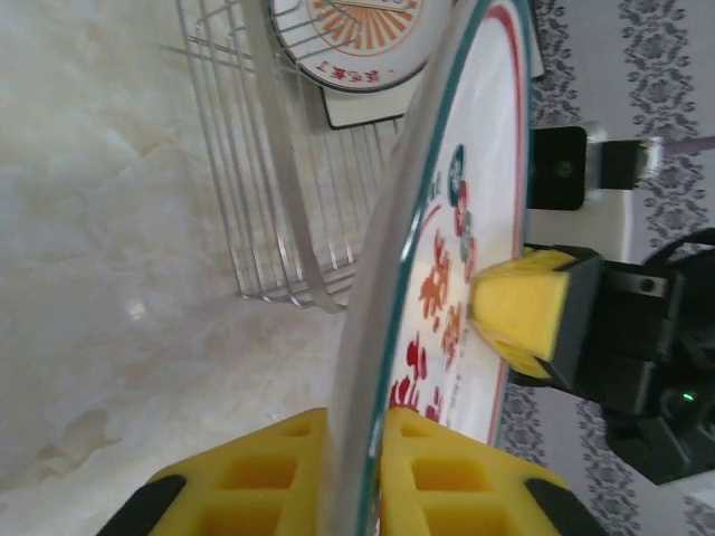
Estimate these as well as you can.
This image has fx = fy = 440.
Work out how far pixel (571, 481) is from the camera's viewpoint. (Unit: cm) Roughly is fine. 77cm.
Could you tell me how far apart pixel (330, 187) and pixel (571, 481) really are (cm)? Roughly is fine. Somewhere around 68cm.
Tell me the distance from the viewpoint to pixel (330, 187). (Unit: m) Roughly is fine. The camera is 0.49m from pixel (330, 187).
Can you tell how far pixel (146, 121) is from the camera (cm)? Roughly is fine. About 31cm.
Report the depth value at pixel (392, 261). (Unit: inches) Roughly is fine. I'd say 3in.
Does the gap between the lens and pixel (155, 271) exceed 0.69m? No
